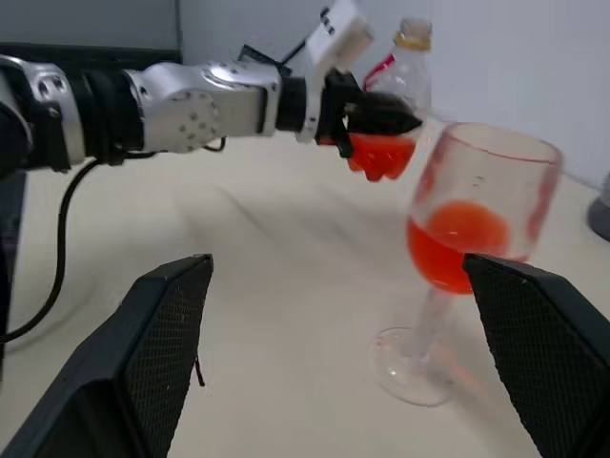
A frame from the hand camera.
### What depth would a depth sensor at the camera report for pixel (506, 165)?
approx. 17.1cm

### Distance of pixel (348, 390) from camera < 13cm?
nope

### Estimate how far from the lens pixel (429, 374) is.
approx. 27.4cm

